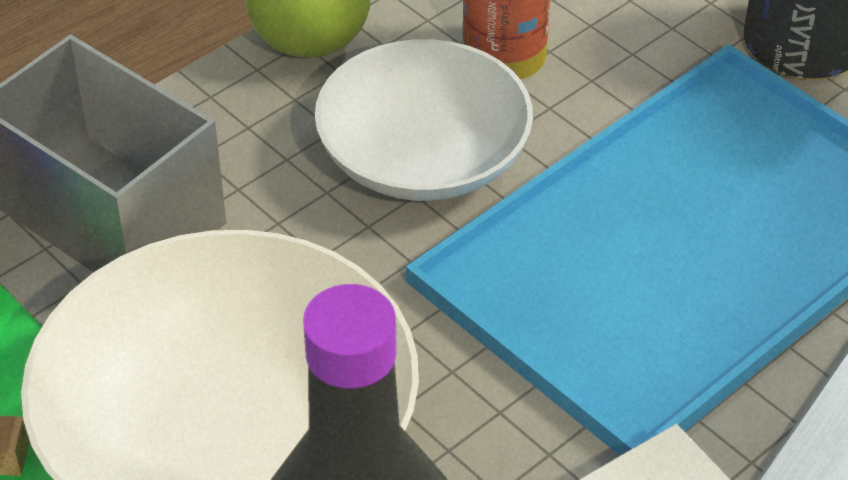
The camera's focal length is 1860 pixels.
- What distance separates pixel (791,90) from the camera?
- about 109.6 cm
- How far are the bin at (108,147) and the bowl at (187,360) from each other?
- about 16.8 cm
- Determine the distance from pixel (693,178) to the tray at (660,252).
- about 6.2 cm
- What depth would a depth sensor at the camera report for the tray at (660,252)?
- about 102.1 cm
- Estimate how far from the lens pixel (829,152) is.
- about 107.4 cm
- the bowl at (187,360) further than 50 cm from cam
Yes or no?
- yes
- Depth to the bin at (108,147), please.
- about 107.2 cm
